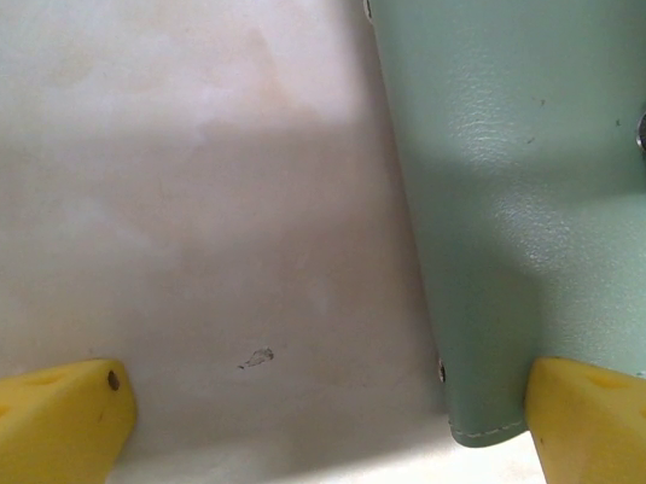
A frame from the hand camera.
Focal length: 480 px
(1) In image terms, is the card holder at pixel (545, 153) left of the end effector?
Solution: No.
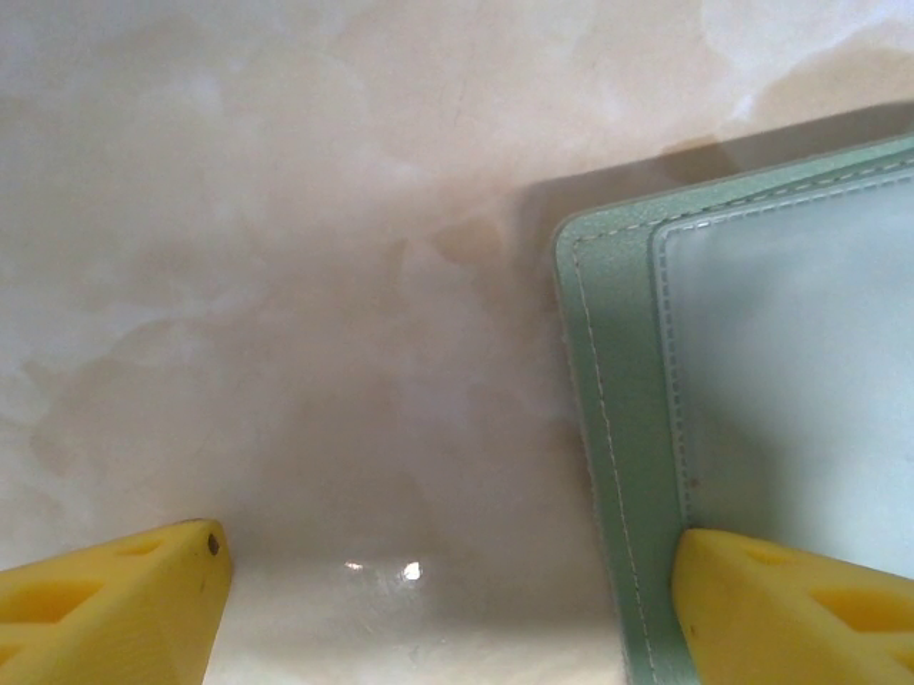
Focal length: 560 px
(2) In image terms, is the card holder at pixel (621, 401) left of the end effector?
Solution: No.
